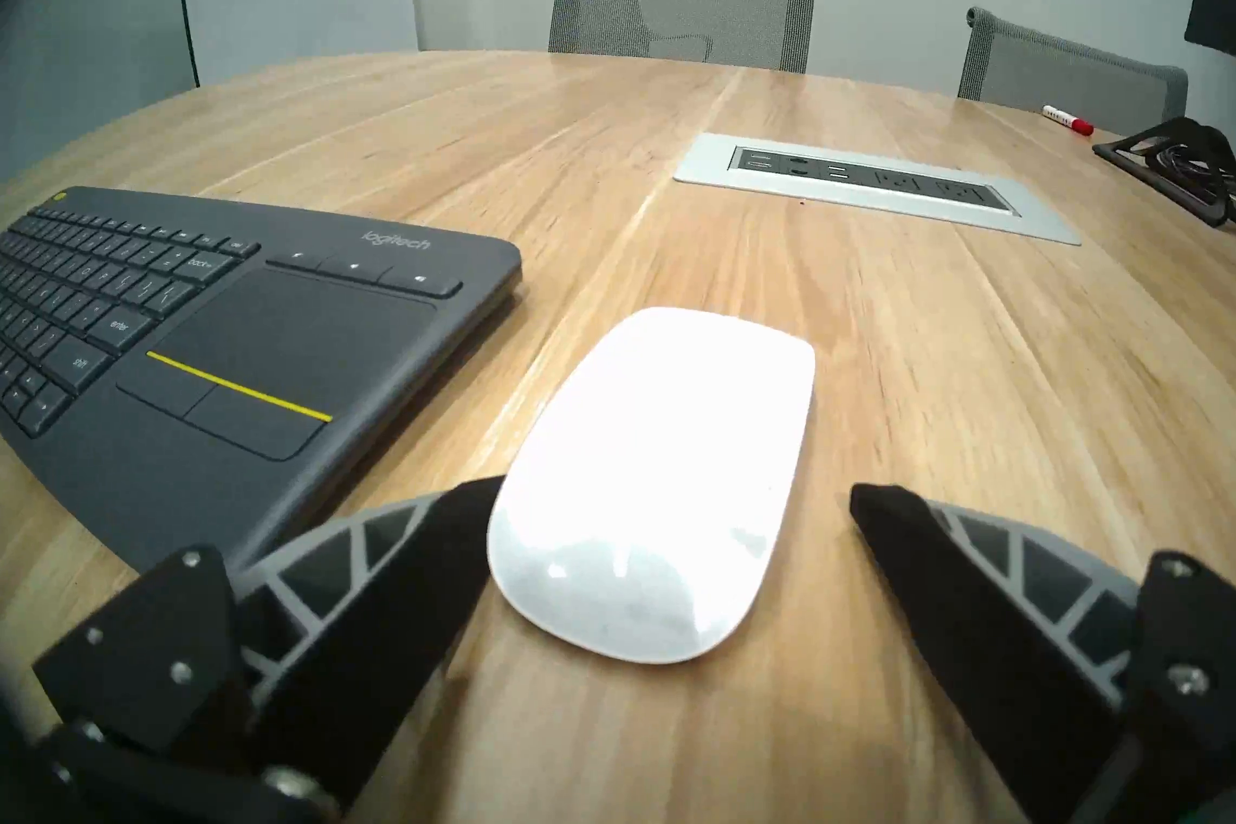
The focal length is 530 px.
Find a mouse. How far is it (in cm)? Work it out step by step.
Pixel: (651, 484)
Edges: (526, 438), (782, 523)
Span in pixels = √((782 - 526)² + (523 - 438)²) = 270 px
Actual span ≈ 5.6 cm
Distance from the camera = focal length × actual span / span in pixels = 530 × 5.6 / 270 = 11.0 cm
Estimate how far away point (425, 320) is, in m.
0.145
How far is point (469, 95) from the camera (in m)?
0.489
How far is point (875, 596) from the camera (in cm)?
10.5
